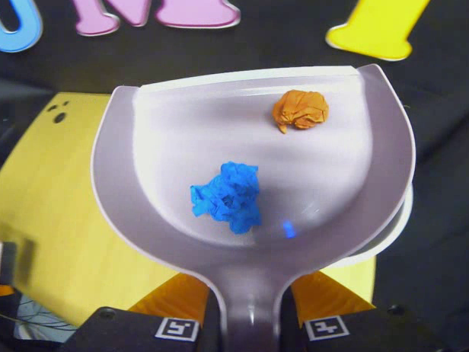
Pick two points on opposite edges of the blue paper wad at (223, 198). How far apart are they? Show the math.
Physical size ≈ 4.4 cm
Edges: (191, 200), (257, 196)
Size in the image = √((257 - 191)² + (200 - 196)²) = 66 px
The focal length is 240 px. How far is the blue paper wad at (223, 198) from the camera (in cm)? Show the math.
Distance = focal length × physical size / size in the image = 240 × 4.4 / 66 = 16.0 cm
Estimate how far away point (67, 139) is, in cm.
40.7
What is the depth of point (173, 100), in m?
0.178
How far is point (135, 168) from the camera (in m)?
0.166
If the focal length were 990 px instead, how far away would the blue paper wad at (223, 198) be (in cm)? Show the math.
Distance = focal length × physical size / size in the image = 990 × 4.4 / 66 = 66.0 cm
